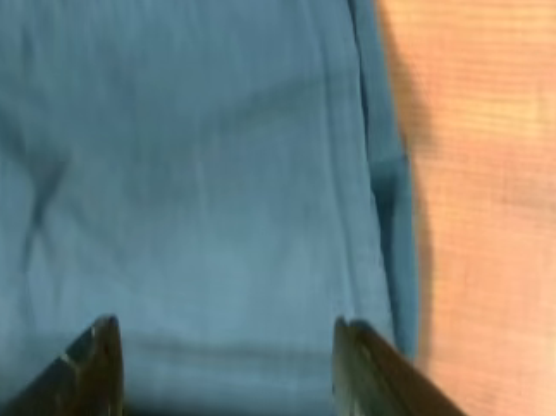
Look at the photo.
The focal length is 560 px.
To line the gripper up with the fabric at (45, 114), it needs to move 0.08 m to the left.
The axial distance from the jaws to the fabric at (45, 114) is 0.13 m.
